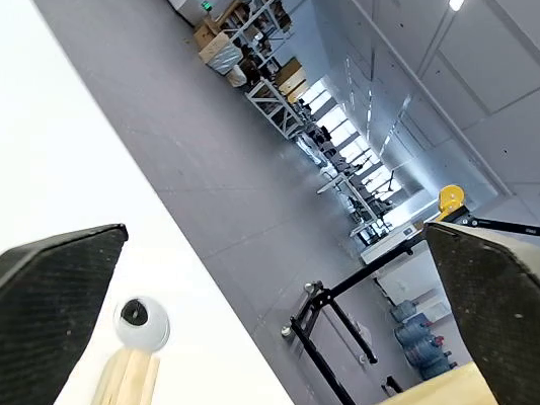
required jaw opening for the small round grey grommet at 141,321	5cm
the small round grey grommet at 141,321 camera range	29cm
